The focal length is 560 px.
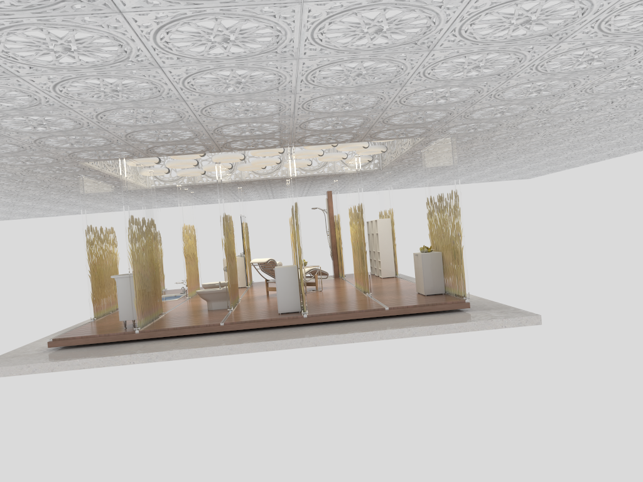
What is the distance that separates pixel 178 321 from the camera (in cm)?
890

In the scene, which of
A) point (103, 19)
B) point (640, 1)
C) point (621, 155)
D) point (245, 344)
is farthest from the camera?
point (621, 155)

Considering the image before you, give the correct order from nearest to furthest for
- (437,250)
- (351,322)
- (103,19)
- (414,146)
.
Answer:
(103,19)
(351,322)
(437,250)
(414,146)

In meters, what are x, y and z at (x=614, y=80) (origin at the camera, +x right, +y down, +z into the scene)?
(3.63, -1.99, 6.89)

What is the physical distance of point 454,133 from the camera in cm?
856

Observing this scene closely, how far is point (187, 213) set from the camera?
13.2m

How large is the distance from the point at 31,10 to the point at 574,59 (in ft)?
16.7

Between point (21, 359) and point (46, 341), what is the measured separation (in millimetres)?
1473

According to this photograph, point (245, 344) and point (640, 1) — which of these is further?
point (245, 344)

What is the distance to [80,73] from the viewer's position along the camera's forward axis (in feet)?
16.2

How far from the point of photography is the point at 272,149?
37.5ft

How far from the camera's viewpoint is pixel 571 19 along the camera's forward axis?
183 inches

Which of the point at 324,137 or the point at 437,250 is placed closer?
the point at 324,137

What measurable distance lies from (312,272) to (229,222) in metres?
3.06

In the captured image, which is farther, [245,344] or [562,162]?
[562,162]

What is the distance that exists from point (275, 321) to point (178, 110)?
340cm

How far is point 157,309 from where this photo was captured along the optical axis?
948 cm

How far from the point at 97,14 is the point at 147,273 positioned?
225 inches

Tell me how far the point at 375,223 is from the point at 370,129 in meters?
5.47

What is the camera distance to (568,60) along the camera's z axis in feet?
19.3

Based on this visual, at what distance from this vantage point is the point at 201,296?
33.3ft

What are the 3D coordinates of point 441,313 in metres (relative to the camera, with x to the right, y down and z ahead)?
(1.83, 1.11, 8.54)

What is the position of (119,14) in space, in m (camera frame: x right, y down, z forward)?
(-1.38, -1.55, 3.81)
